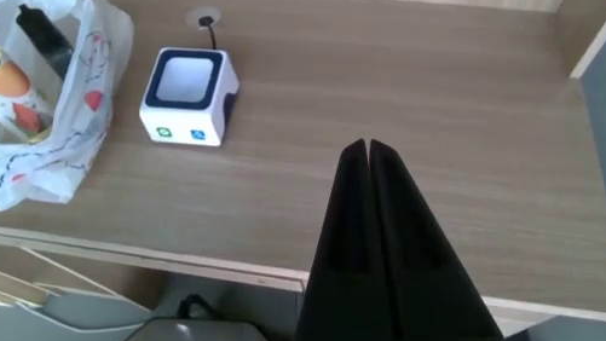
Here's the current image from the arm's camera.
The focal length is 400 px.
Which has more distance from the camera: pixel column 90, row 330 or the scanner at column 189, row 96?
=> pixel column 90, row 330
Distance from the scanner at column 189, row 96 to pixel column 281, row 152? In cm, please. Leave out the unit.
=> 12.9
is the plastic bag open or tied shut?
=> The bag is open, with its contents showing.
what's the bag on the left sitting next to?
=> It's next to a small white and dark blue box-shaped device on the wooden counter.
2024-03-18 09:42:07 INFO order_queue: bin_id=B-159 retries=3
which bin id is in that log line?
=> B-159
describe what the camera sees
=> A black gripper points over a wood-grain counter that holds a white boxy device with a dark blue top frame and a patterned plastic bag with items in it.
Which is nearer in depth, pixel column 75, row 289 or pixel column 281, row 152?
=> pixel column 281, row 152
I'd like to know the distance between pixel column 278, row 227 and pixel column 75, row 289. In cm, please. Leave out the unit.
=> 91.8
